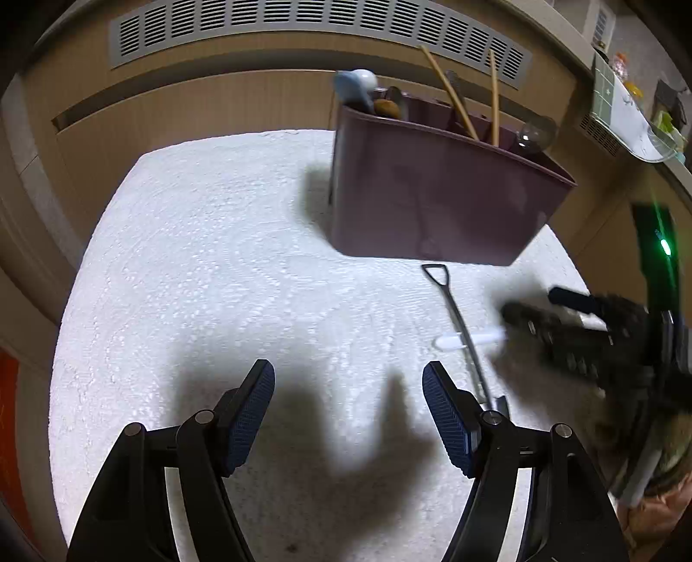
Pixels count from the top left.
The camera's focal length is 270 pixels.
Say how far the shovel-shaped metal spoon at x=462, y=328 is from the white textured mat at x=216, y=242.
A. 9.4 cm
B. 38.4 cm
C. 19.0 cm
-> C
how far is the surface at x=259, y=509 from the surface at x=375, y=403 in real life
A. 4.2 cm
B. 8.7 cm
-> B
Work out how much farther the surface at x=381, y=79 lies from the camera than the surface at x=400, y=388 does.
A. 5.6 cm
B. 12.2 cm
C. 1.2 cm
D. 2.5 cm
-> B
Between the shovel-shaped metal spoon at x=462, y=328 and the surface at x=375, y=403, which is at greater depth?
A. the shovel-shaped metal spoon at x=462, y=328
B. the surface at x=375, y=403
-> A
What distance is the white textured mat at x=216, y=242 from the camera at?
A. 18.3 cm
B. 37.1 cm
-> A
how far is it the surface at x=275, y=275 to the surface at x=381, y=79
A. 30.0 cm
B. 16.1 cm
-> A
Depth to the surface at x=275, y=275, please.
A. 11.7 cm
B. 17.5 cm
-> B
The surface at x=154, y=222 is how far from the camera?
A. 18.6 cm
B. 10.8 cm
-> A
